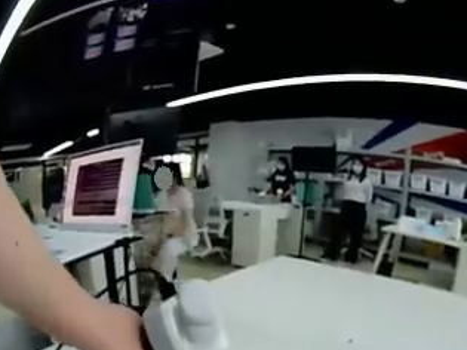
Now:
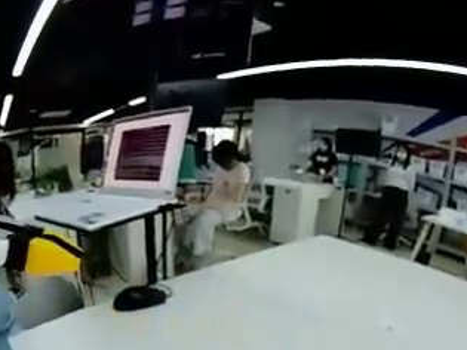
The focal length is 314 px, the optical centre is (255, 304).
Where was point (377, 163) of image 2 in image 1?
[333, 179]
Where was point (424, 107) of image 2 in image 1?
[378, 119]
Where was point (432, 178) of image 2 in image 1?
[389, 188]
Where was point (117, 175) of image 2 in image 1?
[75, 211]
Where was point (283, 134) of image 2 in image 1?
[240, 156]
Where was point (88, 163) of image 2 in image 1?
[49, 197]
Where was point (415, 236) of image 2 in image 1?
[376, 247]
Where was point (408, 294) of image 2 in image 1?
[368, 306]
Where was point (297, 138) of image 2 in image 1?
[253, 160]
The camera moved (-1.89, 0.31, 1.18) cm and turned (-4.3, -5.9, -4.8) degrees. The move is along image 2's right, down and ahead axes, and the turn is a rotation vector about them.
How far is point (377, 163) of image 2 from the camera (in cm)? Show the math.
Match in image 1: (333, 179)
Lens distortion: too large to triangulate
Estimated depth ≈ 424.4 cm
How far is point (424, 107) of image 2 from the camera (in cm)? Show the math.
Match in image 1: (378, 119)
Lens distortion: too large to triangulate
Estimated depth ≈ 402.1 cm
